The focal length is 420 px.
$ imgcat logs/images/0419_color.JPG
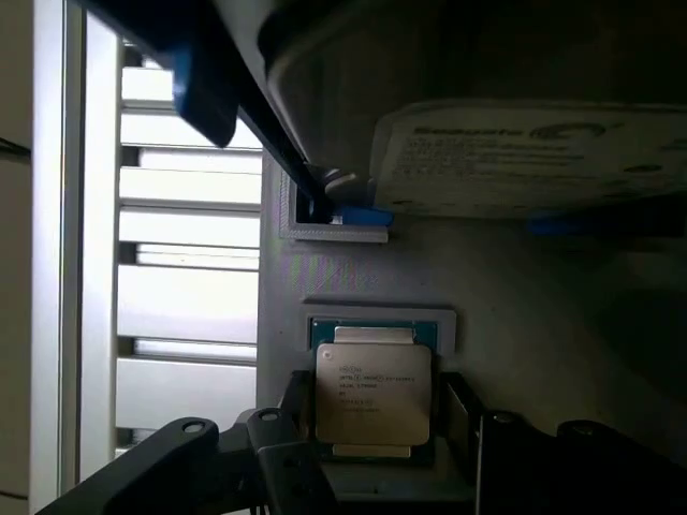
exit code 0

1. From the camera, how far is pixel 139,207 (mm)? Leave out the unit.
171
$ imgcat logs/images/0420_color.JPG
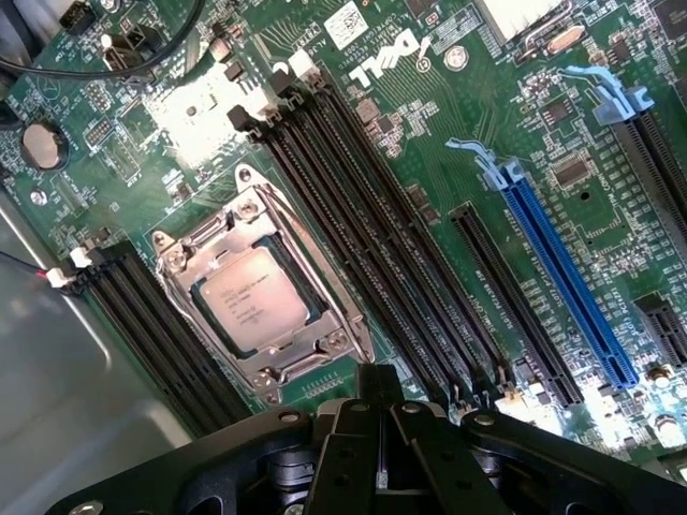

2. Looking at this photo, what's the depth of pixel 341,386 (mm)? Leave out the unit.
201
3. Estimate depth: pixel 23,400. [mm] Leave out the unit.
180
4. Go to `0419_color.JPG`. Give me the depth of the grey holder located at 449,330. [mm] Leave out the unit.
151
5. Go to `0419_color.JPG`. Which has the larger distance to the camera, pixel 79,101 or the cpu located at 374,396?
pixel 79,101
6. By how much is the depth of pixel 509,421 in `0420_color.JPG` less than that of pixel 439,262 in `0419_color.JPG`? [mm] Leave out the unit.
58
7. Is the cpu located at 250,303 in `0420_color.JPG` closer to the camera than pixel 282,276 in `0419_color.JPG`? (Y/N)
N.
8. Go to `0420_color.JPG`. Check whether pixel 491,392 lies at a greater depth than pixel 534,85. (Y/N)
Y.
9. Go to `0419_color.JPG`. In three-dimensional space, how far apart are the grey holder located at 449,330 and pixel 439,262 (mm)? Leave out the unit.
26
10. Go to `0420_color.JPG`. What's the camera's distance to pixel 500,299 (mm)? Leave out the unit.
164
